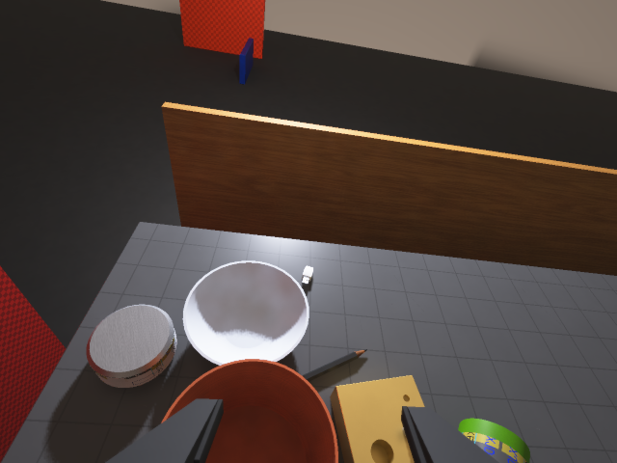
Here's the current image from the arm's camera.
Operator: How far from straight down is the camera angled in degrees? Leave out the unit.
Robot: 47
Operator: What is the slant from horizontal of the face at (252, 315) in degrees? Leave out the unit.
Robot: 0
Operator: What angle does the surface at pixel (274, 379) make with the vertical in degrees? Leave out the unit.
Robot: 3
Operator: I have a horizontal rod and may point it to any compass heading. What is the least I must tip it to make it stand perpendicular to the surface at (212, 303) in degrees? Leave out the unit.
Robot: 44
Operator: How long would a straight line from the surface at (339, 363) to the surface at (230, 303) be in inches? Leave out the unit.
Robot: 6.3
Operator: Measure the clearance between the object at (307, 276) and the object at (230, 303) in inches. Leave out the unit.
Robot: 1.6
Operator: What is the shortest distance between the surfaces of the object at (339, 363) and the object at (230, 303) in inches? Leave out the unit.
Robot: 1.2
